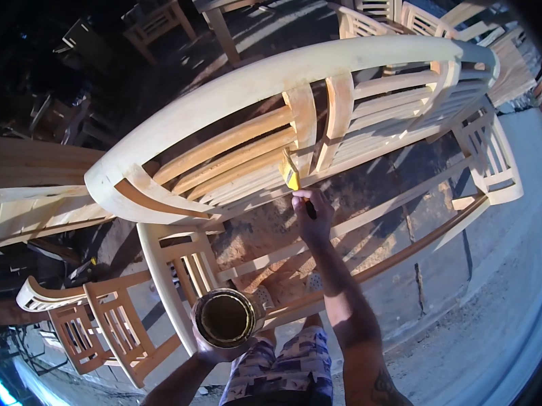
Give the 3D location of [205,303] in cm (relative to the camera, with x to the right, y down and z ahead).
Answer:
(-11.1, 17.0, 31.3)

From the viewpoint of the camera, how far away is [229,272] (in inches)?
33.12

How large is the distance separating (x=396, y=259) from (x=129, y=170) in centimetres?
101.7

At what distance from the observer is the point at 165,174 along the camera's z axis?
39.4 cm

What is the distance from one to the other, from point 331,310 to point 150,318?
1.547m

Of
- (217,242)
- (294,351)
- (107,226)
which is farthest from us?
(107,226)

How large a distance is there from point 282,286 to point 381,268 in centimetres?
63.0

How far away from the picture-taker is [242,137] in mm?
389

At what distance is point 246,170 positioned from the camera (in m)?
0.519

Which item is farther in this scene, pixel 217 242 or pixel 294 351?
pixel 217 242

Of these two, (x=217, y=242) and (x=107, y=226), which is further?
(x=107, y=226)

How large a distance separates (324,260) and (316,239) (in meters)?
0.047

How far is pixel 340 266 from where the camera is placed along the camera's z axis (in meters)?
0.397

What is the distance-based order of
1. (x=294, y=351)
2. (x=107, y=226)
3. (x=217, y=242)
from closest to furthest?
(x=294, y=351) < (x=217, y=242) < (x=107, y=226)

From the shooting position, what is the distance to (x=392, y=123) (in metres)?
0.599

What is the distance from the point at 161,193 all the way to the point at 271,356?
72.6cm

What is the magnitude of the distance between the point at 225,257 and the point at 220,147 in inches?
39.02

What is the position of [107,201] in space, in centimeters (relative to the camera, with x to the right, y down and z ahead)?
(-38.5, -0.9, 38.4)

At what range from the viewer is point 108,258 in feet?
4.703

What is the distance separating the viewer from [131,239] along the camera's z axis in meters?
1.444

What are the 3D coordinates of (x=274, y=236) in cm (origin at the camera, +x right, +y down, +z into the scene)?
(2.2, 20.7, 127.9)

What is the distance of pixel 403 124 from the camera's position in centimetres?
64.7
